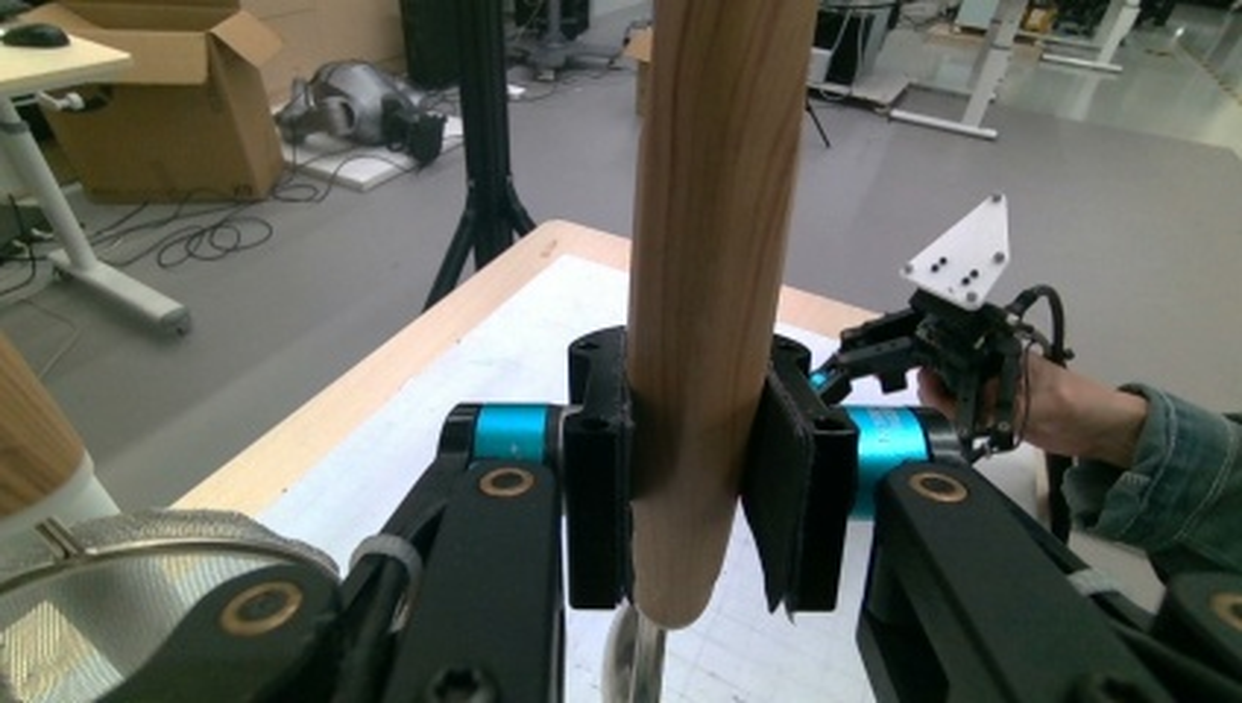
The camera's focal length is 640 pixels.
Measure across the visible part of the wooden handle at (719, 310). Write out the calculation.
Physical span ≈ 1.9 cm
Edge pixels: (631, 302), (774, 316)
Span in the image = √((774 - 631)² + (316 - 302)²) = 144 px
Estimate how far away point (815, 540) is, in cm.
7.7
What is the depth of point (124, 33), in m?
1.654
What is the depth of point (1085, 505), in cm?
43.6
